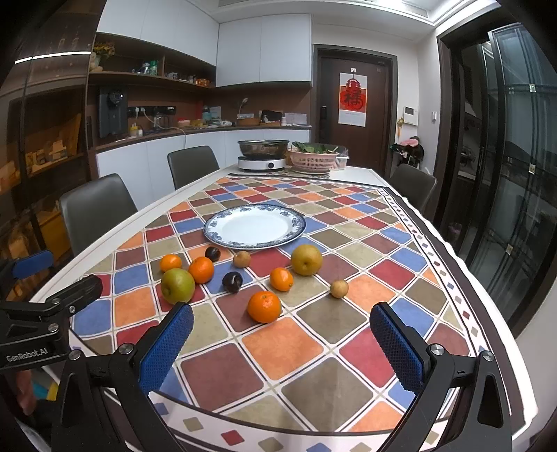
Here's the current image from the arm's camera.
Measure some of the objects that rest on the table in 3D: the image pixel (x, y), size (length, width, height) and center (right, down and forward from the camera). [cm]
orange tangerine: [264, 307], [3.6, 2.6, 3.3], [-1.7, 9.7, 23.3] cm

